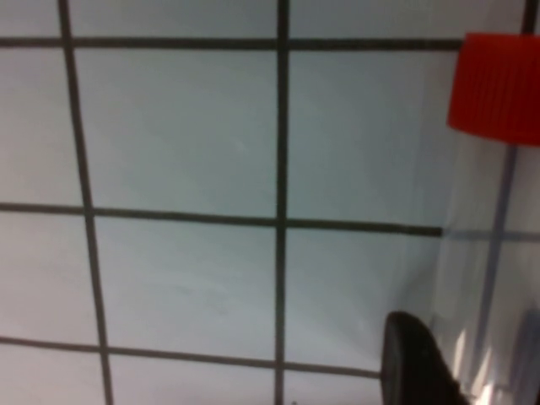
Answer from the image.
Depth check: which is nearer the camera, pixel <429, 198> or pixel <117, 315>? pixel <429, 198>
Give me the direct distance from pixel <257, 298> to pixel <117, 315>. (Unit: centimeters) 4.4
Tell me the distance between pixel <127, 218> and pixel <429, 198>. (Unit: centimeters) 8.2
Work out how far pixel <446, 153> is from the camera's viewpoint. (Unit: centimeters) 12.5
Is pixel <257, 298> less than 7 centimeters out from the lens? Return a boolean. False
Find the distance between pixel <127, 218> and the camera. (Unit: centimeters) 14.4
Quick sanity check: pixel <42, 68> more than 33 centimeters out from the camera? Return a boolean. False
